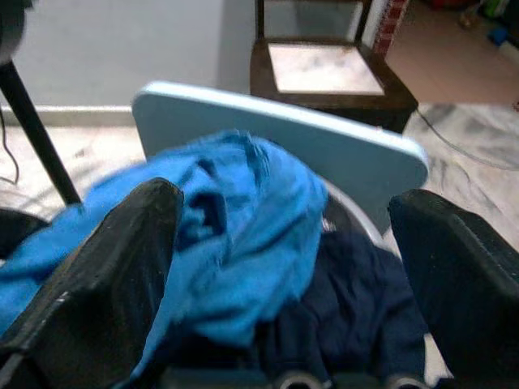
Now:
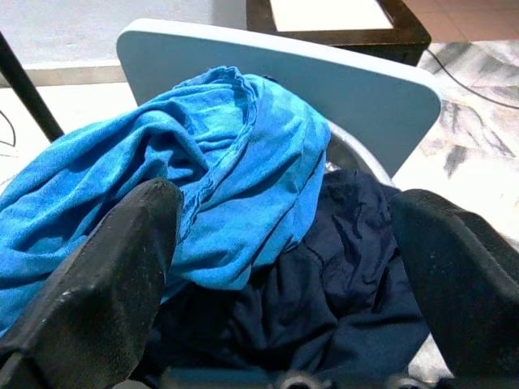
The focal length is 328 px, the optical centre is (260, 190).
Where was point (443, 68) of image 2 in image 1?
[430, 127]
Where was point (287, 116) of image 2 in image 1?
[293, 180]
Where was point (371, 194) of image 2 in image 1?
[364, 254]
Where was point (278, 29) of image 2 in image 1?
[279, 89]
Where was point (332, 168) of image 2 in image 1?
[328, 227]
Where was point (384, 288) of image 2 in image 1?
[379, 350]
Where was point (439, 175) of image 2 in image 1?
hidden
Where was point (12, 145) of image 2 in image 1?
[14, 183]
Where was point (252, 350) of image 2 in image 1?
out of view
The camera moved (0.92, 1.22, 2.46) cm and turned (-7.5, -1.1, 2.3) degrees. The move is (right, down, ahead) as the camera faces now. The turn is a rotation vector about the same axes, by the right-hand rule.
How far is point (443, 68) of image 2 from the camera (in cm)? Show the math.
Same point in image 1: (430, 127)
Lens distortion: small
With the camera's turn undone = (430, 127) rotated by (7.5, 1.1, -2.3) degrees = (441, 73)
Disparity in y = 73 - 68 = 5 px, too small to triangulate
Depth by eye ≈ 137.7 cm
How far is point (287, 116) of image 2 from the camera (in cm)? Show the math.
Same point in image 1: (293, 180)
Lens distortion: small
With the camera's turn undone = (293, 180) rotated by (7.5, 1.1, -2.3) degrees = (299, 135)
Disparity in y = 135 - 116 = 19 px
Pixels from centre = 135 - 190 = -55 px
Depth = (focal length * move down - pixels from centre * move ahead) / disparity = (328 * 1.22 - (-55) * 2.46) / 19 = (400.16 - (-135.3)) / 19 = 535.46 / 19 = 28.2 cm
